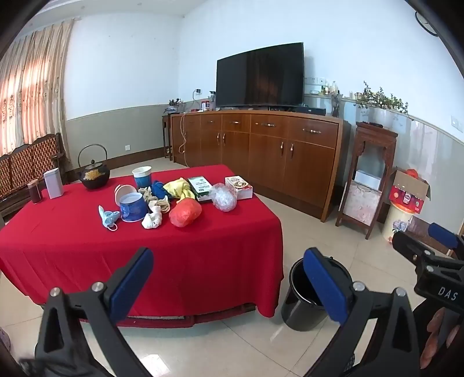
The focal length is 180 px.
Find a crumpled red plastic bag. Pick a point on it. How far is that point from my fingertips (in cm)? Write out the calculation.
Where the fingertips would meet: at (226, 244), depth: about 13.1 cm
Crumpled red plastic bag: at (185, 213), depth: about 37.4 cm
Ahead = object depth - fingertip depth = 37.4 - 13.1 = 24.3 cm
Right of the fingertips: about -8.9 cm
Down from the fingertips: about -0.3 cm
Straight-line distance = sqrt(ahead^2 + right^2 + down^2) = sqrt(24.3^2 + (-8.9)^2 + (-0.3)^2) = 25.9 cm
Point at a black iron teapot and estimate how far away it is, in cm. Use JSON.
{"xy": [93, 174], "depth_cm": 58.1}
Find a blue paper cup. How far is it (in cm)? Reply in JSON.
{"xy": [133, 206], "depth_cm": 40.7}
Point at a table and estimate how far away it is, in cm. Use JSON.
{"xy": [146, 243], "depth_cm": 35.7}
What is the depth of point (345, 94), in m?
1.08
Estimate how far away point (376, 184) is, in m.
0.97
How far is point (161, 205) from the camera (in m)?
0.44
